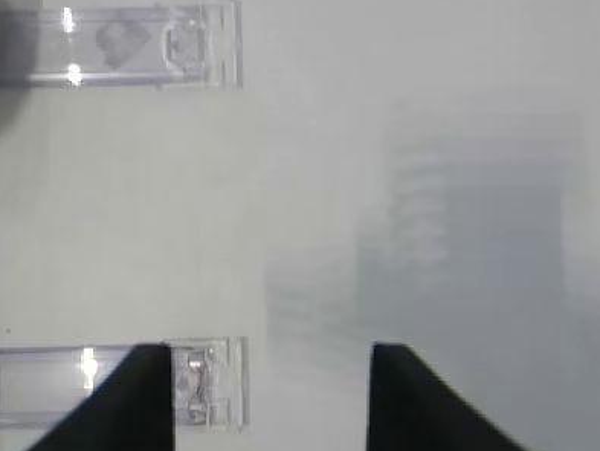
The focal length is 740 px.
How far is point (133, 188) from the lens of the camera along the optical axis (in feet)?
1.083

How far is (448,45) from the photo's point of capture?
1.111 ft

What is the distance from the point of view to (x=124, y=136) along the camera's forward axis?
0.331 metres

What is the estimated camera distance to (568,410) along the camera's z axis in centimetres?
33.5

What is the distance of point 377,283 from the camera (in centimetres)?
33.3

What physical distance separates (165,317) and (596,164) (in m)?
0.203

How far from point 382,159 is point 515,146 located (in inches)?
2.34

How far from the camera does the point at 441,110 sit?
337 millimetres

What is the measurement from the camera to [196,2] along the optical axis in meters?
0.335

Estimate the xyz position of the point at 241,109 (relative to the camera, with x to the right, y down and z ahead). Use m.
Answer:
(-0.026, -0.052, 0.334)

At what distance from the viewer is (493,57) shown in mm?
339

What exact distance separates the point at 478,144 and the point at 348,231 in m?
0.070

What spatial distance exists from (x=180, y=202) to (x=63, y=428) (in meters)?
0.246

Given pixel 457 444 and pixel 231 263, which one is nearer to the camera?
pixel 457 444

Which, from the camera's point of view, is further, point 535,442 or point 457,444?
point 535,442

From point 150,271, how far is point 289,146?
0.084 metres

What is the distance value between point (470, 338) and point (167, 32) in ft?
0.630

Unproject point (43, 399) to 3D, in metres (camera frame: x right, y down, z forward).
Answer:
(-0.113, 0.077, 0.325)

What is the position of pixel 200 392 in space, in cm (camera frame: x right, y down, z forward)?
(-4.4, 7.4, 32.8)

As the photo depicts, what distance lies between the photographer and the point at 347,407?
0.331m

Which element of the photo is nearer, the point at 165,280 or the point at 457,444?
the point at 457,444
